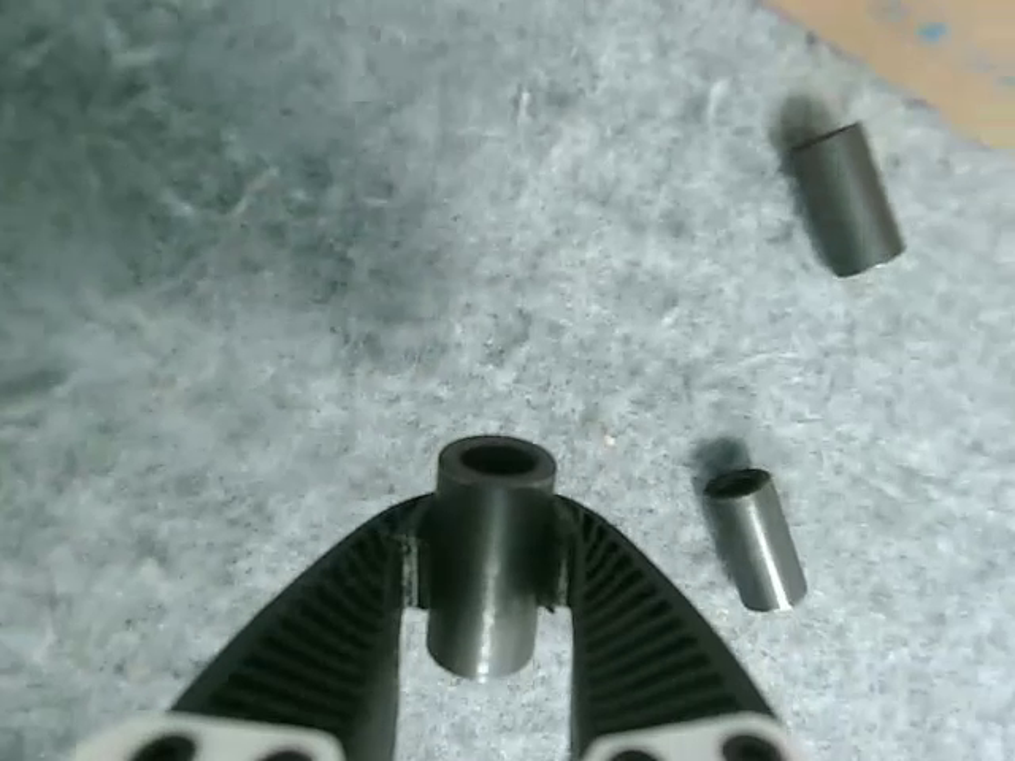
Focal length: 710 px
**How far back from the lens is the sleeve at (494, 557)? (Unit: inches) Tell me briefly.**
The sleeve at (494, 557) sits 4.5 in from the camera.

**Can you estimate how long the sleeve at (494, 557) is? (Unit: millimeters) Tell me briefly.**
The physical length of the sleeve at (494, 557) comes to roughly 40 mm.

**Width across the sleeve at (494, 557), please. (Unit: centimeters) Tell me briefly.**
For the sleeve at (494, 557), the width is 2.4 cm.

